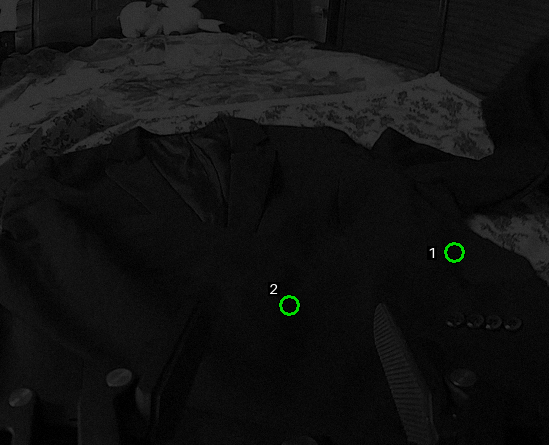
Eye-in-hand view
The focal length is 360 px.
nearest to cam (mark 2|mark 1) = Mark 2.
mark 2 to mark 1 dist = 15.4 centimetres.
